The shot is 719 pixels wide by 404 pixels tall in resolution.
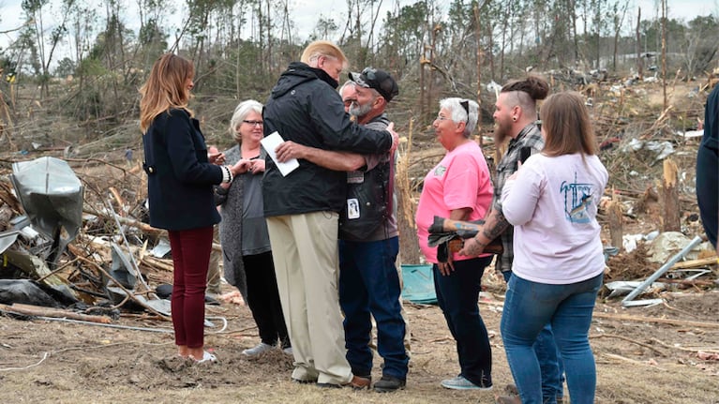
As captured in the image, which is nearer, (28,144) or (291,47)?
(28,144)

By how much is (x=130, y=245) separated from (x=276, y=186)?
5.75 meters

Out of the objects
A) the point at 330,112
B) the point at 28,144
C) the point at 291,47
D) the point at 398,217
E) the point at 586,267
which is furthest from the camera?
the point at 291,47

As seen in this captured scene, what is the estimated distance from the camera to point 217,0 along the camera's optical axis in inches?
1126

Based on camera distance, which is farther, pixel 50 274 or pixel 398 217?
pixel 398 217

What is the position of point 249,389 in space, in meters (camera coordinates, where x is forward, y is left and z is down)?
(4.30, 0.59, 1.00)

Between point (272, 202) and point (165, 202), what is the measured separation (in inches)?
25.8

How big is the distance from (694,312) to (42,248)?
6.50 m

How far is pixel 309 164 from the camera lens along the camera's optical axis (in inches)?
168

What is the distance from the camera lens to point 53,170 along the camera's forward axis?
268 inches

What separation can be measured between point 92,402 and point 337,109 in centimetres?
189

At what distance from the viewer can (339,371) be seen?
14.3 feet

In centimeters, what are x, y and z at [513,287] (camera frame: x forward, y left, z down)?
(362, -69, 38)

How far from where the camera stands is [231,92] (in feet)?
86.2

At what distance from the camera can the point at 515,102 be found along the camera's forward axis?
4.12m

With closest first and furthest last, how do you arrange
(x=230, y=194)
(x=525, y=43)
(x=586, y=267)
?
(x=586, y=267)
(x=230, y=194)
(x=525, y=43)

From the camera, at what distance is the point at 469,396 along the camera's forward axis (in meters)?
4.43

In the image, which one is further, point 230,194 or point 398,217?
point 398,217

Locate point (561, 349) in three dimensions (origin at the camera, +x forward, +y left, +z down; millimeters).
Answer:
(3576, -901, 655)

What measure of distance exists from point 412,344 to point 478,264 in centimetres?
238

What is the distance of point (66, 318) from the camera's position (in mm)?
6180

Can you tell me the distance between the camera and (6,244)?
266 inches

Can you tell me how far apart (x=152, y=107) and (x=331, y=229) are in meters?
1.24
